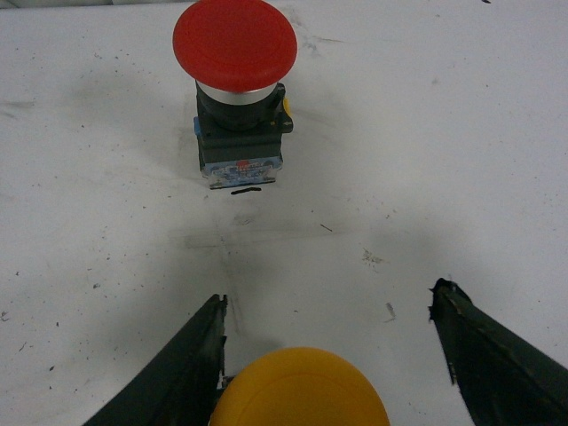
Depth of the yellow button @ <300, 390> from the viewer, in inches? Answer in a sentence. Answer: The depth is 2.8 inches.
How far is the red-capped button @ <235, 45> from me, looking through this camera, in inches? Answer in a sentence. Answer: The camera is 4.3 inches from the red-capped button @ <235, 45>.
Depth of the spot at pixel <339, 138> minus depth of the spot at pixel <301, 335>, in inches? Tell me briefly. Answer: 1.6 inches, approximately.
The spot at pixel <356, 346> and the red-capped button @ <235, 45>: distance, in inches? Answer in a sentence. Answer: It's about 4.9 inches.
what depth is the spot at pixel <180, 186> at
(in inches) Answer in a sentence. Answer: The spot at pixel <180, 186> sits about 6.6 inches away.
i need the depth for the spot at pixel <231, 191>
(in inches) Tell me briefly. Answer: Looks like 6.7 inches.
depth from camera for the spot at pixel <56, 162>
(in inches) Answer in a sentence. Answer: The spot at pixel <56, 162> sits about 6.5 inches away.
